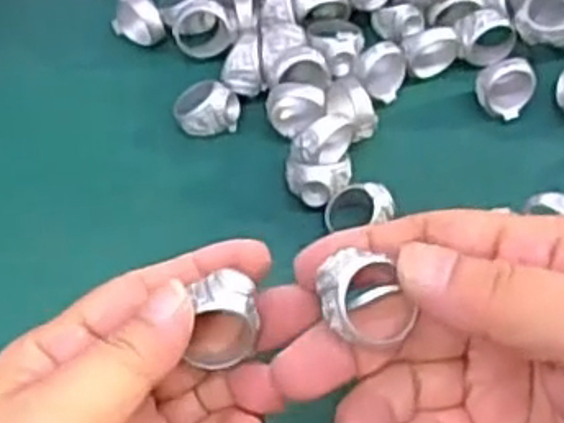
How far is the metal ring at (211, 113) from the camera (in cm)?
40.7
